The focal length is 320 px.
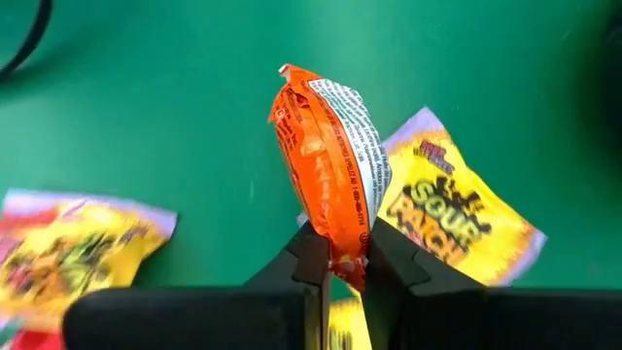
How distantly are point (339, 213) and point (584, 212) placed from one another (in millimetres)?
135

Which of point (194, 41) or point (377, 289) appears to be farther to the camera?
point (194, 41)

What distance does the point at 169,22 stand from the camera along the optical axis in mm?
161

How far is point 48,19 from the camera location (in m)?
0.15

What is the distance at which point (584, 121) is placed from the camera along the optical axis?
14.8 cm

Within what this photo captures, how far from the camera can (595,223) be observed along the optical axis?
144mm

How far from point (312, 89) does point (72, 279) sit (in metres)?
0.12

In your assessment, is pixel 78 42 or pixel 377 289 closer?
pixel 377 289

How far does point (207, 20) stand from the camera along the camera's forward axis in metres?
0.16

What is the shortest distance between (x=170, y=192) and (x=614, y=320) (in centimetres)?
15.6

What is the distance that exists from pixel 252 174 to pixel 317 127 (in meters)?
0.07

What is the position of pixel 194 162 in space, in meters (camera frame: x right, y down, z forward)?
(-0.056, -0.005, 0.154)

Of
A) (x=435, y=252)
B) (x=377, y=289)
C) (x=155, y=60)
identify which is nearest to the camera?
(x=377, y=289)

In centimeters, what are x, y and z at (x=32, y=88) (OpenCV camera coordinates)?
(-14.3, -4.4, 16.0)

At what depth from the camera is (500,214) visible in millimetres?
142

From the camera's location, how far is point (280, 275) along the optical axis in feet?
0.20

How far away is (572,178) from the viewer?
14.6cm
